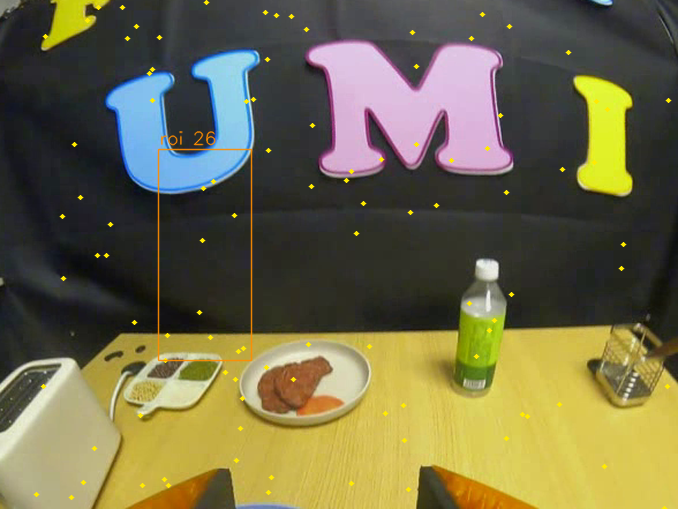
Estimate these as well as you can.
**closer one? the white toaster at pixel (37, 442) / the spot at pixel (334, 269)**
white toaster at pixel (37, 442)

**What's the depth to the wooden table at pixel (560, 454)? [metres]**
0.338

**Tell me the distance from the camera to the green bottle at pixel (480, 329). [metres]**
0.434

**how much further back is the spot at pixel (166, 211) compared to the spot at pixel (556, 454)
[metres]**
0.370

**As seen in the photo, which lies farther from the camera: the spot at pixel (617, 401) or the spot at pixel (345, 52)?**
spot at pixel (345, 52)

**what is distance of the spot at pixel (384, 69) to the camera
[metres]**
0.582

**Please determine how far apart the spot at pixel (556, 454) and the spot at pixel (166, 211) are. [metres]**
0.806

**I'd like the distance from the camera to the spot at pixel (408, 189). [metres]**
0.647

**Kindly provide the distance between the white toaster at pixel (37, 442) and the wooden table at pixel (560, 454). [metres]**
0.595

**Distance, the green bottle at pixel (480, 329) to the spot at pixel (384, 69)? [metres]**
0.505

